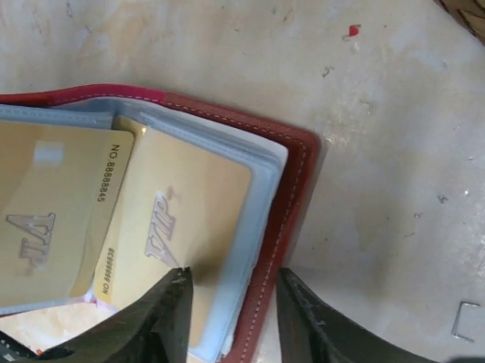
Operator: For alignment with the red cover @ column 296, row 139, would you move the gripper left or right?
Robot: right
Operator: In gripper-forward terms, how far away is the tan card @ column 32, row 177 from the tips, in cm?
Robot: 1.3 cm
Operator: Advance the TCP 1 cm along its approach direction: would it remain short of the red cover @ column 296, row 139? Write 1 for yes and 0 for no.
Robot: 1
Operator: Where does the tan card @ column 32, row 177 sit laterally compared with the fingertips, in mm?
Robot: 64 mm left
